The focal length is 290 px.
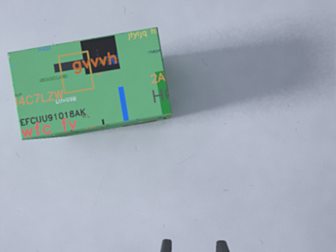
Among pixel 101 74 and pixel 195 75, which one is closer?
pixel 101 74

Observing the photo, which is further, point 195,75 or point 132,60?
point 195,75

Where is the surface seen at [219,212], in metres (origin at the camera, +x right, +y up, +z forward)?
(0.038, -0.066, 0.221)

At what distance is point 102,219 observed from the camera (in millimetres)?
221

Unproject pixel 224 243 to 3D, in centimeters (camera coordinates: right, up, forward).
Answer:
(2.2, -4.6, 11.4)

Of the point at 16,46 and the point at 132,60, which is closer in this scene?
the point at 132,60

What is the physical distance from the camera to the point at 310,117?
22.2cm

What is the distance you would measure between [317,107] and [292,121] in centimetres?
2.2

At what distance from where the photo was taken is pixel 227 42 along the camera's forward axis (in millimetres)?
222

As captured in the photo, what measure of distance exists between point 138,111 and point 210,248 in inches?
5.09

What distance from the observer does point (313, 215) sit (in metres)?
0.22

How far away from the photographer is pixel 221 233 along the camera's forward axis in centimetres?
22.1

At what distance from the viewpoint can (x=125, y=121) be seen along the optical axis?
0.509ft

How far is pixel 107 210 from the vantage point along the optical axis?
0.22 meters

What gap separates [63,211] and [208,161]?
11.7 cm

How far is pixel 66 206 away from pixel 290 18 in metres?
0.22

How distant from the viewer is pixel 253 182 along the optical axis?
0.22 metres

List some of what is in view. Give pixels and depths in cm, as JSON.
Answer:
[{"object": "box", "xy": [90, 84], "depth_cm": 15.5}]
